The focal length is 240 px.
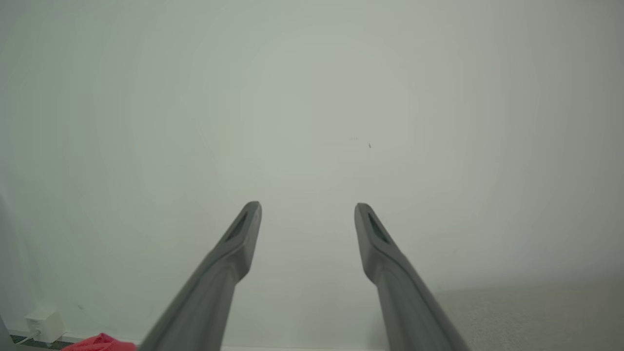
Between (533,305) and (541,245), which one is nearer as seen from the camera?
(533,305)

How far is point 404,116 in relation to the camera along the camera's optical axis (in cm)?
47.3

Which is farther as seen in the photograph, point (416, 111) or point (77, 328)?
point (77, 328)

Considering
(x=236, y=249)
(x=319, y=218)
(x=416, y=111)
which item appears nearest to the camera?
(x=236, y=249)

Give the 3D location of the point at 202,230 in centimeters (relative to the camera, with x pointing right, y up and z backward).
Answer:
(-26.6, -8.7, -58.5)

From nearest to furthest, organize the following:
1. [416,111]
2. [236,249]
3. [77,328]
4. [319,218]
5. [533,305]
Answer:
1. [236,249]
2. [533,305]
3. [416,111]
4. [319,218]
5. [77,328]

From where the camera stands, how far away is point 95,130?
0.556 m

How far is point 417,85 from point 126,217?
75.0 centimetres

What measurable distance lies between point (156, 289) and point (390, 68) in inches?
31.21

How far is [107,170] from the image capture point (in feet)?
1.891

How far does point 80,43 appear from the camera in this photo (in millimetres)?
511

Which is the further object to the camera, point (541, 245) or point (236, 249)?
point (541, 245)

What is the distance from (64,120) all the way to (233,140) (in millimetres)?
444

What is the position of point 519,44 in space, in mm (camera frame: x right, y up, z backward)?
(392, 281, -415)

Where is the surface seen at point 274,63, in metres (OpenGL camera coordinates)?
(-0.072, 0.267, -0.477)

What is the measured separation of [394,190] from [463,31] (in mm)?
323

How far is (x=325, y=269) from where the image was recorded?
0.575m

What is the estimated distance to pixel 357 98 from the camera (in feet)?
1.559

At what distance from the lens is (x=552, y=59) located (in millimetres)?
413

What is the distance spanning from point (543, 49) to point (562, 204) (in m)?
0.315

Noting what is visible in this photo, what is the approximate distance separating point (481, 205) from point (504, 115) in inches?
7.36

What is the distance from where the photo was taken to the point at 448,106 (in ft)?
1.505

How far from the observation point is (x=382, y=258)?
80 millimetres
